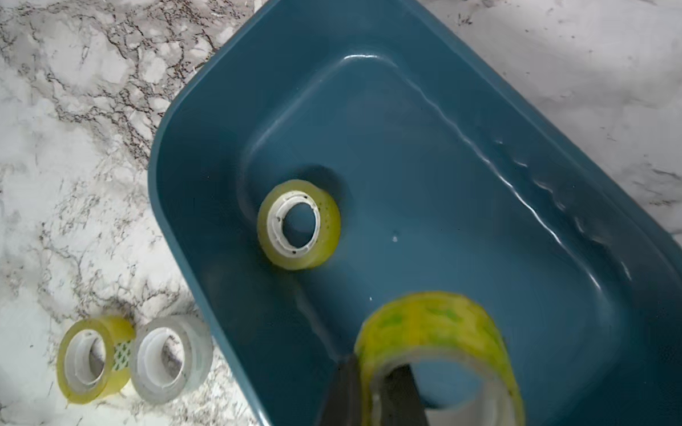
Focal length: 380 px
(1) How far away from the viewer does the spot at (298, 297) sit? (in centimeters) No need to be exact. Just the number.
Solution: 24
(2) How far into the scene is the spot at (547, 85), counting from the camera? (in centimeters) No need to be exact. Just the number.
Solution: 21
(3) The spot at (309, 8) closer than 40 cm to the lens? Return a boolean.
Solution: true
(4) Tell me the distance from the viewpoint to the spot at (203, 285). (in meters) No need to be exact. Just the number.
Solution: 0.20
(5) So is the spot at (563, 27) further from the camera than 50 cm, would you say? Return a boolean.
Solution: false
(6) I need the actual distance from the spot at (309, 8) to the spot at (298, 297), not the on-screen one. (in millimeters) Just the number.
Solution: 159
